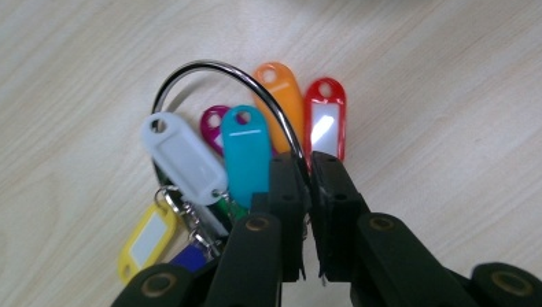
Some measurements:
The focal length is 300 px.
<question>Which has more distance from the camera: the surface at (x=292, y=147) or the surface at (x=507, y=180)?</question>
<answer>The surface at (x=507, y=180).</answer>
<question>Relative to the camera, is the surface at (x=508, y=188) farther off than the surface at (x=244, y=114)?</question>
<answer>Yes.</answer>
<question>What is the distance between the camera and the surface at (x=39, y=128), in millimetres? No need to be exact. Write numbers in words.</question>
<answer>One hundred forty-five millimetres.</answer>
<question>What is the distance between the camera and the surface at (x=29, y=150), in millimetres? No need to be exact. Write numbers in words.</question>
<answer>One hundred forty-seven millimetres.</answer>
